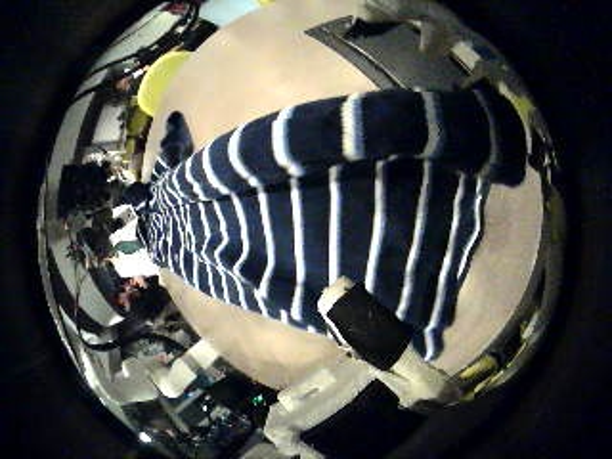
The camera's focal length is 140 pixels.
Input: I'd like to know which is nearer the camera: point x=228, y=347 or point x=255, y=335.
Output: It's point x=255, y=335.
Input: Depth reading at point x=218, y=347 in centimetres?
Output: Around 28.2cm.
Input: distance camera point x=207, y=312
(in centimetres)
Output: 24.6cm.
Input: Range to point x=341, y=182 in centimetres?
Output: About 9.4cm.
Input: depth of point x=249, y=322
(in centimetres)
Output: It's 18.7cm away.
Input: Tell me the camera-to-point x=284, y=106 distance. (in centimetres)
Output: Looks like 10.9cm.
